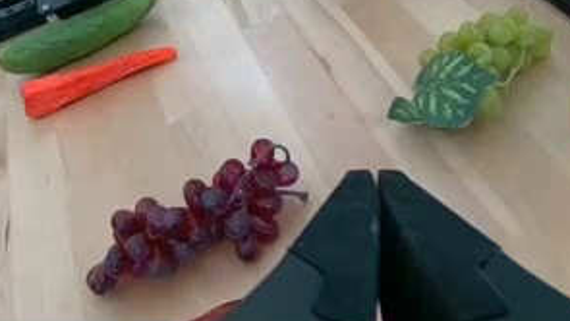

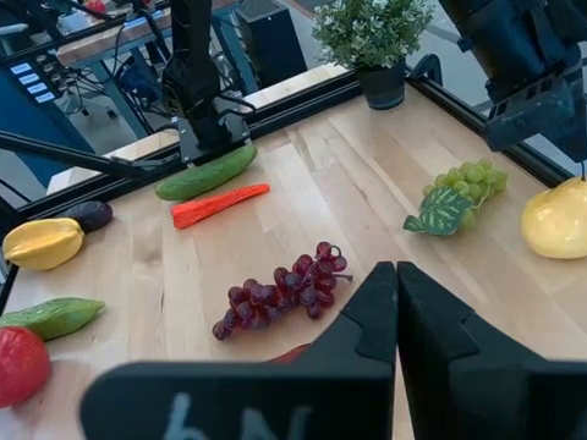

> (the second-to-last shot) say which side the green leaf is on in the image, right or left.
right
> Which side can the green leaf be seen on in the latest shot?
right
